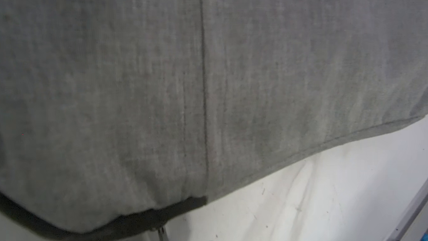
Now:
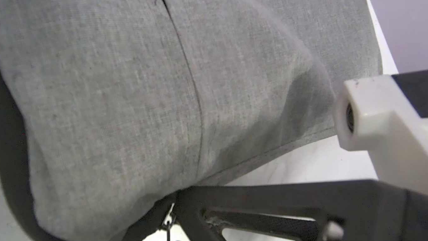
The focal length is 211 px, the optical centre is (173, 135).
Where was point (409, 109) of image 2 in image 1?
moved
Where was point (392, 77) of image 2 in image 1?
moved
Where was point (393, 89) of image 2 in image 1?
moved
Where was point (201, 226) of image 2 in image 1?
moved
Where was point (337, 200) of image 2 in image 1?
moved
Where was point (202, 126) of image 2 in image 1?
moved
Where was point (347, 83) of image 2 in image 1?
moved
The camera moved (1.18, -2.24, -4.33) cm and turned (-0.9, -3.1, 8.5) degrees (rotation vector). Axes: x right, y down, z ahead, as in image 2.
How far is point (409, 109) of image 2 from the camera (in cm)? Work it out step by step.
Same point in image 1: it moved, so can't triangulate
Estimated depth ≈ 9.1 cm
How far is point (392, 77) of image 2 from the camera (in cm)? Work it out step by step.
Same point in image 1: it moved, so can't triangulate
Estimated depth ≈ 10.1 cm
